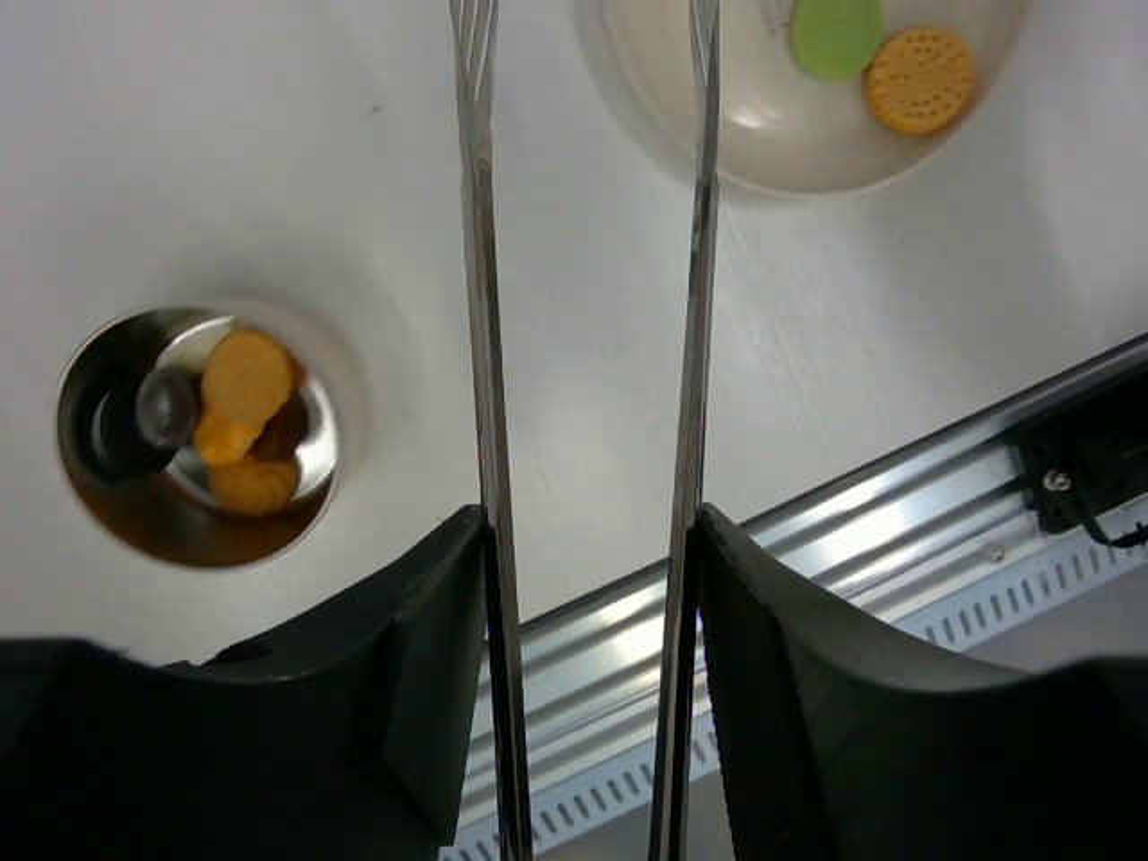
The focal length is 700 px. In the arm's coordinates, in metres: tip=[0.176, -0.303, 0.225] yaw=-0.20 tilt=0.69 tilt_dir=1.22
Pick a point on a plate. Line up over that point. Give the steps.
Plate: pixel (802, 135)
Spot straight below the gripper: (539, 392)
Gap right in the image ≈ 0.130 m
Gap up in the image ≈ 0.124 m
Image right, in the arm's axes = (cos(yaw), sin(yaw)) = (cos(-0.20), sin(-0.20)) = (0.980, -0.199)
Image up, in the arm's axes = (-sin(yaw), cos(yaw)) = (0.199, 0.980)
Move = gap right × image right + gap up × image up = 0.130 × (0.980, -0.199) + 0.124 × (0.199, 0.980) = (0.152, 0.096) m
New position = tip + move = (0.176, -0.303) + (0.152, 0.096) = (0.328, -0.207) m
Length of the move = √(0.152² + 0.096²) = 0.180 m
Lined up to begin with (within 0.02 m)? 0.180 ≥ 0.02, so no
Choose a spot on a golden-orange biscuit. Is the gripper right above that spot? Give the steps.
Golden-orange biscuit: pixel (922, 72)
Spot straight below the gripper: (539, 392)
Gap right in the image ≈ 0.180 m
Gap up in the image ≈ 0.150 m
Image right, in the arm's axes = (cos(yaw), sin(yaw)) = (cos(-0.20), sin(-0.20)) = (0.980, -0.199)
Image up, in the arm's axes = (-sin(yaw), cos(yaw)) = (0.199, 0.980)
Move = gap right × image right + gap up × image up = 0.180 × (0.980, -0.199) + 0.150 × (0.199, 0.980) = (0.206, 0.111) m
New position = tip + move = (0.176, -0.303) + (0.206, 0.111) = (0.382, -0.192) m
Length of the move = √(0.206² + 0.111²) = 0.234 m
Lined up (within 0.02 m)? 0.234 ≥ 0.02, so no
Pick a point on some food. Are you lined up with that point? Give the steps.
Food: pixel (834, 34)
Spot straight below the gripper: (539, 392)
Gap right in the image ≈ 0.140 m
Gap up in the image ≈ 0.167 m
Image right, in the arm's axes = (cos(yaw), sin(yaw)) = (cos(-0.20), sin(-0.20)) = (0.980, -0.199)
Image up, in the arm's axes = (-sin(yaw), cos(yaw)) = (0.199, 0.980)
Move = gap right × image right + gap up × image up = 0.140 × (0.980, -0.199) + 0.167 × (0.199, 0.980) = (0.170, 0.136) m
New position = tip + move = (0.176, -0.303) + (0.170, 0.136) = (0.346, -0.167) m
Length of the move = √(0.170² + 0.136²) = 0.218 m
Lined up (within 0.02 m)? 0.218 ≥ 0.02, so no
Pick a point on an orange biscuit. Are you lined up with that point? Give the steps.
Orange biscuit: pixel (253, 488)
Spot straight below the gripper: (539, 392)
Gap right in the image ≈ -0.139 m
Gap up in the image ≈ -0.043 m
Image right, in the arm's axes = (cos(yaw), sin(yaw)) = (cos(-0.20), sin(-0.20)) = (0.980, -0.199)
Image up, in the arm's axes = (-sin(yaw), cos(yaw)) = (0.199, 0.980)
Move = gap right × image right + gap up × image up = -0.139 × (0.980, -0.199) + (-0.043) × (0.199, 0.980) = (-0.145, -0.014) m
New position = tip + move = (0.176, -0.303) + (-0.145, -0.014) = (0.031, -0.317) m
Length of the move = √((-0.145)² + (-0.014)²) = 0.146 m
Lined up (within 0.02 m)? 0.146 ≥ 0.02, so no
